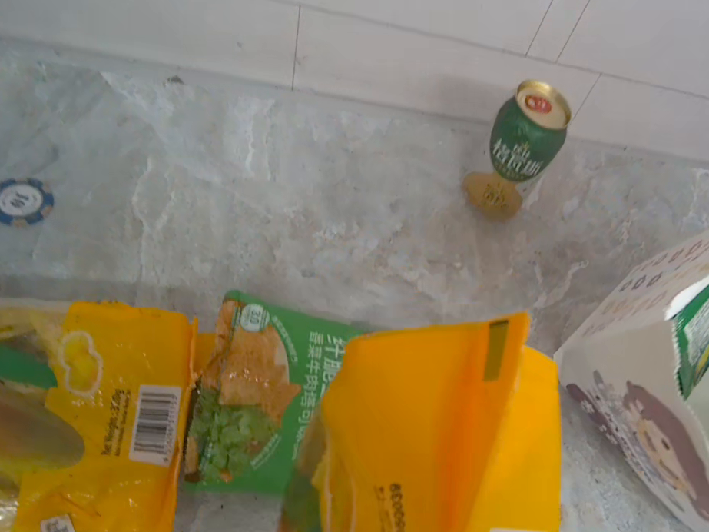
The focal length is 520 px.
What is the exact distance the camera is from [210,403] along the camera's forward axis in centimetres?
33.3

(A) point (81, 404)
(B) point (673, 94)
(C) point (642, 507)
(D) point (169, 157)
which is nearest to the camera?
(A) point (81, 404)

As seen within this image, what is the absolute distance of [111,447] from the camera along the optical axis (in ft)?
0.987

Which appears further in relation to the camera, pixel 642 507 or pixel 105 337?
pixel 642 507

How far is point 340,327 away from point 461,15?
1.083 feet

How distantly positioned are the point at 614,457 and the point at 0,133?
1.824 ft

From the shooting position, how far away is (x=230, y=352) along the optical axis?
0.354 meters

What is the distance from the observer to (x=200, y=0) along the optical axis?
50.9 cm

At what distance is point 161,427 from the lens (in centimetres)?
31.6

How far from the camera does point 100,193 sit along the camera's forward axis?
1.467ft

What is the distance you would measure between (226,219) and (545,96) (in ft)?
0.961

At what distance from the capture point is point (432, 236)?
0.489 metres

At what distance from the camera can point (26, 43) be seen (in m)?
0.526

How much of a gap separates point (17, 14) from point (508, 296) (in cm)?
49.8

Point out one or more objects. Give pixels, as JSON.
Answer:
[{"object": "yellow packet", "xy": [417, 451]}]

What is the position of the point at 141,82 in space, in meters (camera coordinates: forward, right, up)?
(0.517, -0.188, 0.153)

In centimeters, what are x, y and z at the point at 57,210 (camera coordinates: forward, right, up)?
(43.2, -21.9, 3.7)

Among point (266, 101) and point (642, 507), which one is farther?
point (266, 101)
